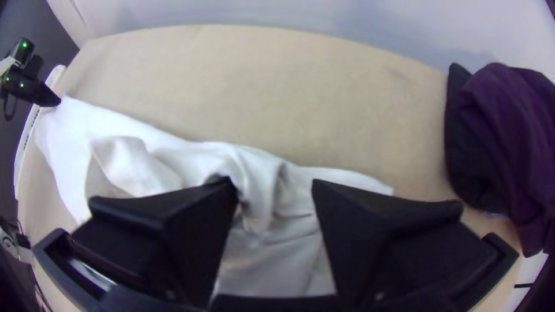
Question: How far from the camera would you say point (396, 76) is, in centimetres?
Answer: It's roughly 19.4 cm from the lens.

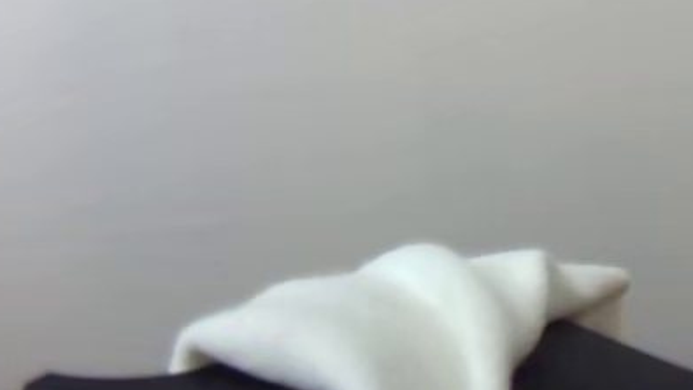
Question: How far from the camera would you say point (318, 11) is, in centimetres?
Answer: It's roughly 47.6 cm from the lens.

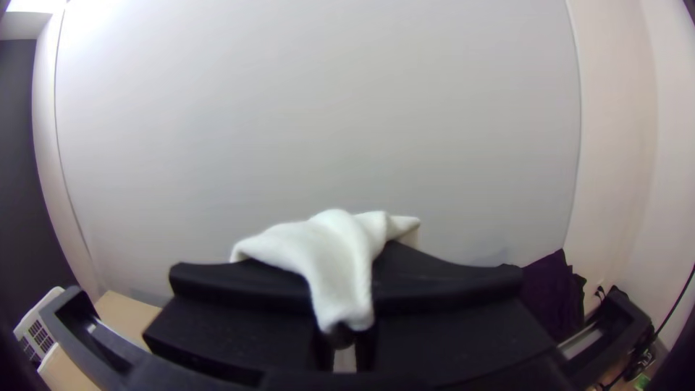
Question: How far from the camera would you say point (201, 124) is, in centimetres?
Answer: It's roughly 47.1 cm from the lens.

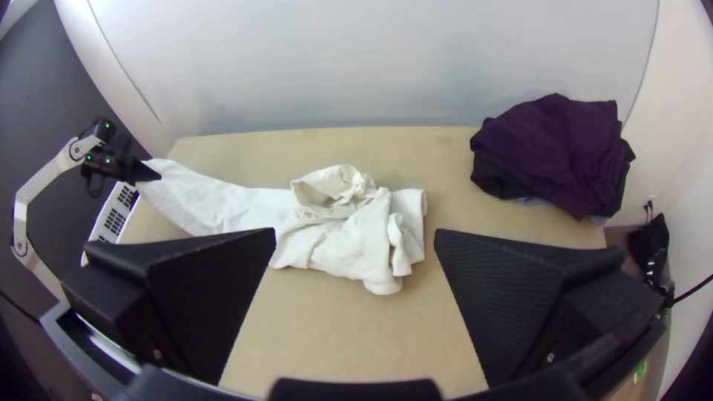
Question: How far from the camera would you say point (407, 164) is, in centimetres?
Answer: It's roughly 47.1 cm from the lens.

